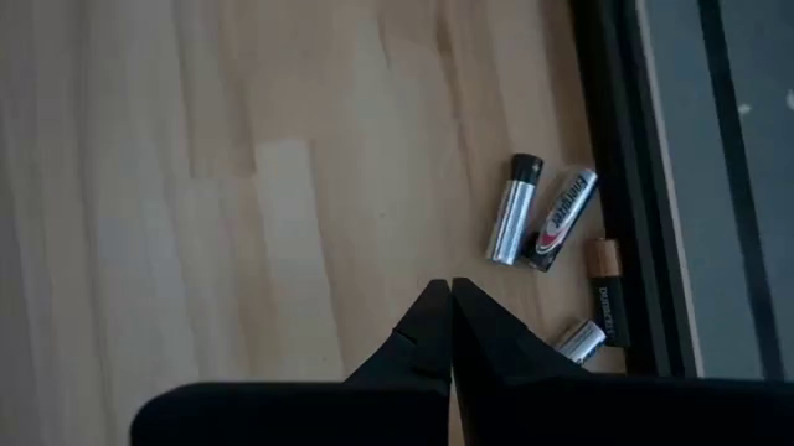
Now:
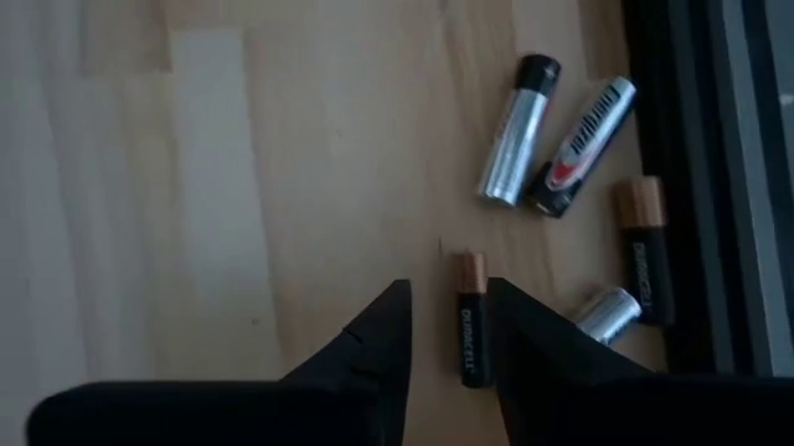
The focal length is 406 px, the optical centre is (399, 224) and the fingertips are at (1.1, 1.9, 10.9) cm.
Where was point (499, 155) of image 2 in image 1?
[501, 230]
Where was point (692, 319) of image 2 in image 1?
[642, 340]
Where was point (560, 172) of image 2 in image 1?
[545, 241]
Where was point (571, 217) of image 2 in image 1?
[554, 271]
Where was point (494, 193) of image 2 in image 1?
[498, 257]
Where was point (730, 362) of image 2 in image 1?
[668, 370]
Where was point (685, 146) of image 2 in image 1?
[633, 220]
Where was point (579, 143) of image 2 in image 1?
[559, 218]
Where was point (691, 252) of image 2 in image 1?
[639, 294]
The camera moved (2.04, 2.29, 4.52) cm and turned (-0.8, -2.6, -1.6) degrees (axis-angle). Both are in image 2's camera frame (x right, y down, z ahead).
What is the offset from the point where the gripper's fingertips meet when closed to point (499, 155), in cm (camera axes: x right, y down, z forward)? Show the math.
Same point in image 1: (501, 230)
Lens distortion: small
With the camera's turn undone = (501, 230) rotated by (0.8, 2.6, 1.6) degrees = (521, 228)
Disparity in y = 228 − 155 = 73 px
Pixels from centre = 228 − 224 = 4 px
Depth = (focal length × move down − pixels from centre × move ahead) ÷ disparity = (406 × 2.29 − 4 × 4.52) ÷ 73 = (929.74 − 18.08) ÷ 73 = 911.66 ÷ 73 = 12.5 cm
Right of the camera = (x − centre x) × depth ÷ focal length = (499 − 399) × 12.5 ÷ 406 = 3.1 cm
Down from the camera = (y − centre y) × depth ÷ focal length = (155 − 224) × 12.5 ÷ 406 = -2.1 cm
Offset = (right, down, depth) − fingertips = (3.1, -2.1, 12.5) − (1.1, 1.9, 10.9) = (2.0, -4.0, 1.6) cm
Would closing now pinch that exact spot? no
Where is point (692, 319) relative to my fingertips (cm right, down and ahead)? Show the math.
Same point in image 1: (642, 340)
Lens distortion: small
With the camera's turn undone = (642, 340) rotated by (0.8, 2.6, 1.6) degrees = (663, 344)
Disparity in x = 663 − 692 = -29 px
Pixels from centre = 663 − 399 = 264 px
Depth = (focal length × move right − pixels from centre × move ahead) ÷ disparity = (406 × 2.04 − 264 × 4.52) ÷ (-29) = (828.24 − 1193.28) ÷ (-29) = -365.04 ÷ (-29) = 12.6 cm
Right of the camera ≈ 9.3 cm
Down from the camera ≈ 3.0 cm
Offset = (right, down, depth) − fingertips = (9.3, 3.0, 12.6) − (1.1, 1.9, 10.9) = (8.2, 1.1, 1.7) cm
Would closing now pinch that exact spot? no
